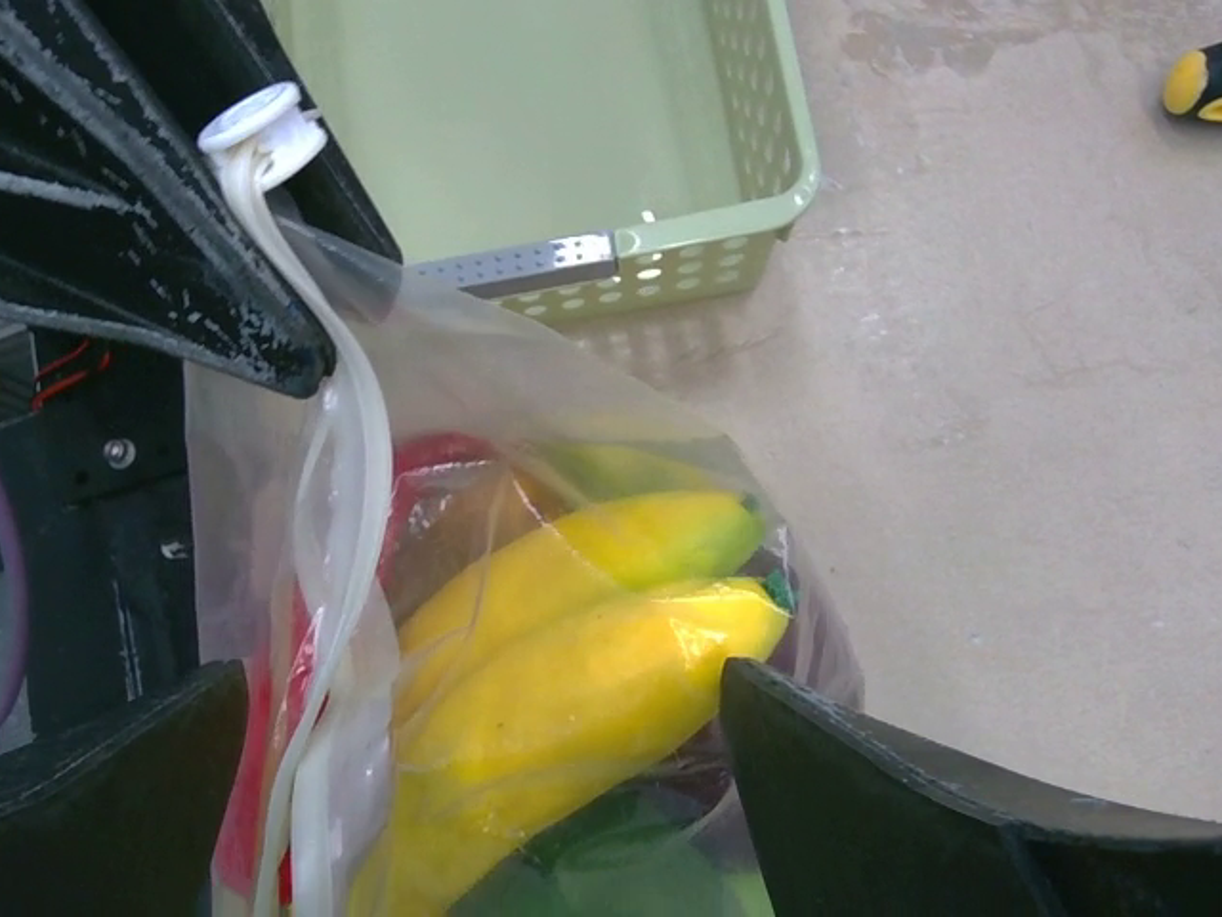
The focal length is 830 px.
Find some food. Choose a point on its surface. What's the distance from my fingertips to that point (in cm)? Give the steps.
Where the fingertips would meet: pixel (477, 673), depth ≈ 14.6 cm
Food: pixel (585, 696), depth ≈ 14.5 cm
Ahead = object depth - fingertip depth = 14.5 - 14.6 = -0.1 cm
Right of the fingertips ≈ 1.9 cm
Down from the fingertips ≈ 0.4 cm
Straight-line distance = sqrt(ahead^2 + right^2 + down^2) = sqrt((-0.1)^2 + 1.9^2 + 0.4^2) = 1.9 cm
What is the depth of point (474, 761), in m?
0.14
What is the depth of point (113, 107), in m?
0.10
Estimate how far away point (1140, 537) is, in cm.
28.6
